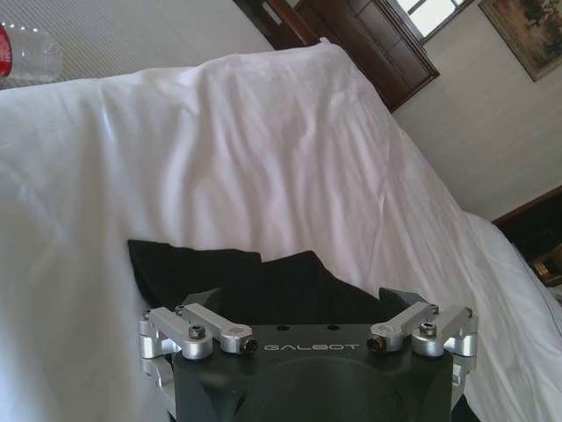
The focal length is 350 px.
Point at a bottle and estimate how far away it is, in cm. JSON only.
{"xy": [30, 53], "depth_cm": 42.5}
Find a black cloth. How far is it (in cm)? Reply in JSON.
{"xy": [290, 290], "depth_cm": 33.2}
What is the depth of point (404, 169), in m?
1.046
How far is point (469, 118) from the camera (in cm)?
312.9
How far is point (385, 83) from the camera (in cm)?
279.2
